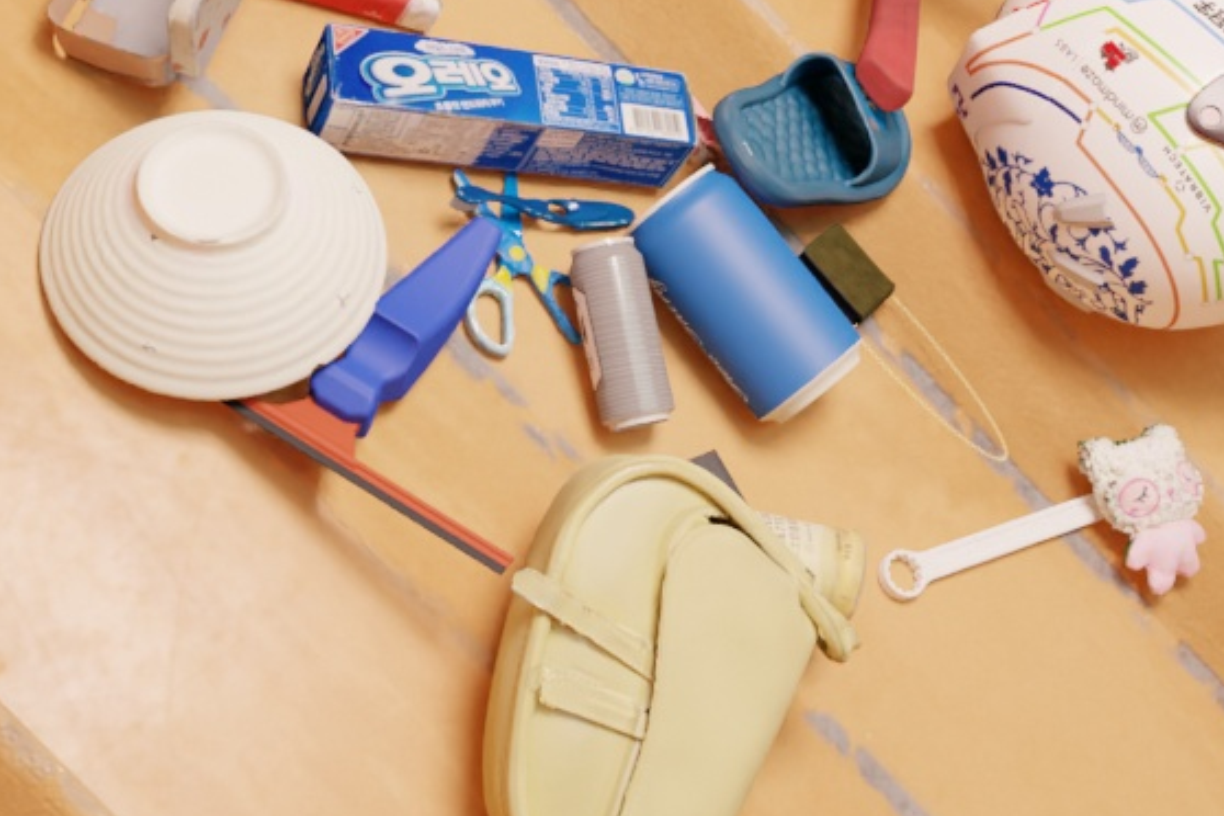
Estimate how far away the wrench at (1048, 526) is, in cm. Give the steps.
Edges: (881, 559), (1199, 549)
Real size across the view ≈ 20.3 cm
Apparent size = √((1199 - 881)² + (559 - 549)²) = 318 px
Focal length ≈ 2010 px
Distance = focal length × real size / apparent size = 2010 × 20.3 / 318 = 128.3 cm
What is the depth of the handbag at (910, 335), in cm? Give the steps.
Edges: (818, 233), (1000, 464)
Real size across the view ≈ 18.3 cm
Apparent size = √((1000 - 818)² + (464 - 233)²) = 294 px
Distance = focal length × real size / apparent size = 2010 × 18.3 / 294 = 125.1 cm
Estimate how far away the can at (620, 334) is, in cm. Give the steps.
Edges: (598, 240), (640, 429)
Real size across the view ≈ 11.1 cm
Apparent size = √((640 - 598)² + (429 - 240)²) = 194 px
Distance = focal length × real size / apparent size = 2010 × 11.1 / 194 = 115.0 cm
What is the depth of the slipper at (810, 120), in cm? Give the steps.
Edges: (711, 128), (908, 128)
Real size across the view ≈ 12.4 cm
Apparent size = 908 - 711 = 197 px
Distance = focal length × real size / apparent size = 2010 × 12.4 / 197 = 126.5 cm
